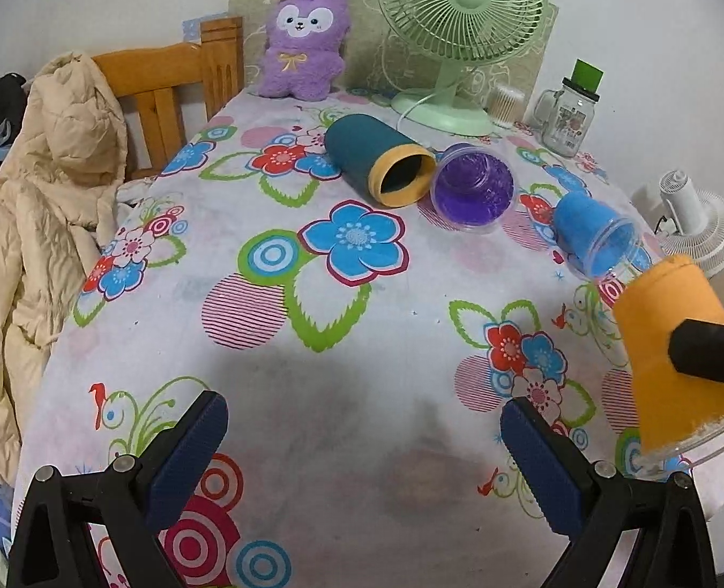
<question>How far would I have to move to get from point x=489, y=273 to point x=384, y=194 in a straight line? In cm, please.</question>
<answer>12.0 cm</answer>
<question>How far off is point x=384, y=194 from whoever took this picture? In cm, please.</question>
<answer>29.7 cm</answer>
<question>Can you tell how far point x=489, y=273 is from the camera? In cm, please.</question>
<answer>25.5 cm</answer>
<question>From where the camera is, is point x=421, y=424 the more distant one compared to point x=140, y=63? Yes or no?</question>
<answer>no</answer>
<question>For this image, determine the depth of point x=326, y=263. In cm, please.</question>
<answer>24.0 cm</answer>
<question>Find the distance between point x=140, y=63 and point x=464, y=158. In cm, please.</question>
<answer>62.0 cm</answer>
